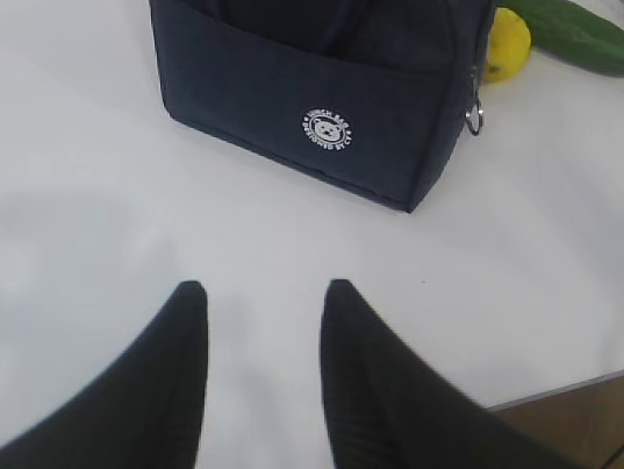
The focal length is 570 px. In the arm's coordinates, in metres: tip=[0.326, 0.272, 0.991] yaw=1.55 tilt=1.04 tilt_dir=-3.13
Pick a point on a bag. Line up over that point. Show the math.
Bag: pixel (322, 27)
Going straight down, the gripper lands: below the image
Gap right in the image: about 0.031 m
Gap up in the image: about 0.215 m
Image right, in the arm's axes = (cos(yaw), sin(yaw)) = (cos(1.55), sin(1.55)) = (0.021, 1.000)
Image up, in the arm's axes = (-sin(yaw), cos(yaw)) = (-1.000, 0.021)
Move = gap right * image right + gap up * image up = 0.031 * (0.021, 1.000) + 0.215 * (-1.000, 0.021) = (-0.214, 0.036) m
Goal = tip + move = (0.326, 0.272) + (-0.214, 0.036) = (0.112, 0.308) m
Distance to move = sqrt((-0.214)^2 + 0.036^2) = 0.217 m
Lined up before the move (within 0.02 m)? 0.217 >= 0.02, so no
